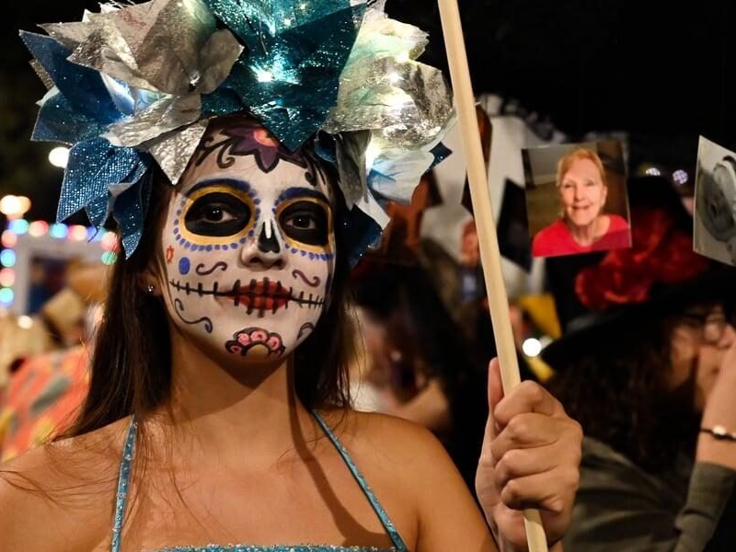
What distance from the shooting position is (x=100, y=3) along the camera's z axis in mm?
1511

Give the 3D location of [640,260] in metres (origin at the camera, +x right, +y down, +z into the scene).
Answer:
(0.46, -0.03, 2.03)

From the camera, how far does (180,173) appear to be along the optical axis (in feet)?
4.59

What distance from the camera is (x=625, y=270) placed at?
204 cm

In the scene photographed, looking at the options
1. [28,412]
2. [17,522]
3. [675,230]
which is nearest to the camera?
[17,522]

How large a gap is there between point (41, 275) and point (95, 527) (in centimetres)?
268

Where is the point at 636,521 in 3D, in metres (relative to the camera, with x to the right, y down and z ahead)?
(0.43, 0.40, 1.96)

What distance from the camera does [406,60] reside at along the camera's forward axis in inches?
59.1

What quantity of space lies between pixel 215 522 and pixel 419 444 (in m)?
0.28

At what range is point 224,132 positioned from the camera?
144 cm

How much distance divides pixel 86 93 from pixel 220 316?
0.33 m

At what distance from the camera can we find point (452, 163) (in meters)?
1.91

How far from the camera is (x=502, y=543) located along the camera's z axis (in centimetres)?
134

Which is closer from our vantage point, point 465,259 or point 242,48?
point 242,48

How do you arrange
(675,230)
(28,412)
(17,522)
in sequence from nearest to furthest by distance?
(17,522) < (675,230) < (28,412)

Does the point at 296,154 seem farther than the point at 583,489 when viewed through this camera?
No

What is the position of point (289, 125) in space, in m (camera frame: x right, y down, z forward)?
(-0.09, -0.18, 1.42)

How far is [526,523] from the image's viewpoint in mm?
1228

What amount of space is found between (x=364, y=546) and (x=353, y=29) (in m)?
0.61

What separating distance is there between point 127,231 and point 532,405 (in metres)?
0.54

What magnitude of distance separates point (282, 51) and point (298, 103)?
65 mm

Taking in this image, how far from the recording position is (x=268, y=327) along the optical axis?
4.58 ft

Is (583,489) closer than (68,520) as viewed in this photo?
No
